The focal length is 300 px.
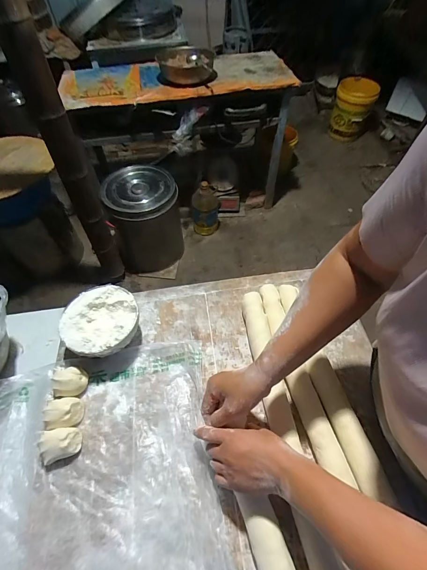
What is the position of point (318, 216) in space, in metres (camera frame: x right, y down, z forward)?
(0.733, -0.481, 2.111)

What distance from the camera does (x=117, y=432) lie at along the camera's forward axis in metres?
0.51

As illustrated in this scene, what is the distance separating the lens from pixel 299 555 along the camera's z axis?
40.5cm

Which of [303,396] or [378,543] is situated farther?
[303,396]

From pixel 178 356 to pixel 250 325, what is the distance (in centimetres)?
15.2

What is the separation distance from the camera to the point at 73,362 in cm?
58.3

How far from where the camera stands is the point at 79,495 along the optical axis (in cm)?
45.6

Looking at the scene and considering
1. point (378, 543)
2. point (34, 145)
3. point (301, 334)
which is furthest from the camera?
point (34, 145)

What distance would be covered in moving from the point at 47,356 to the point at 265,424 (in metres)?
0.45

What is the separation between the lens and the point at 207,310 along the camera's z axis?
2.124 ft

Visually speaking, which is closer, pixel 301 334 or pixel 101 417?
pixel 301 334

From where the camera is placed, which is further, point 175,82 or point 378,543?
point 175,82

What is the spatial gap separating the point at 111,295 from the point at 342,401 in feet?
1.54

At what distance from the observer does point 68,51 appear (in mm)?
1868

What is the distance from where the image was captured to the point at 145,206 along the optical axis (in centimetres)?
143.2

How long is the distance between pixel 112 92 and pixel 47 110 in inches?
17.88

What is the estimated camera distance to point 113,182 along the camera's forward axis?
1.53m

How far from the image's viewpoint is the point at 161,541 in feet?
1.38

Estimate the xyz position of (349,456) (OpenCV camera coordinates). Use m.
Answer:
(0.199, 0.249, 0.439)

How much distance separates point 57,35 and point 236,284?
2118 mm

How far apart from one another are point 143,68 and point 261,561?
1830mm

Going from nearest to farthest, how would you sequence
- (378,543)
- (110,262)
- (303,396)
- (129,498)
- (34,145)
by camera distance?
(378,543)
(129,498)
(303,396)
(34,145)
(110,262)

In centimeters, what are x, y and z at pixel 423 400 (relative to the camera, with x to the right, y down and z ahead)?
(18.5, 10.1, 26.6)
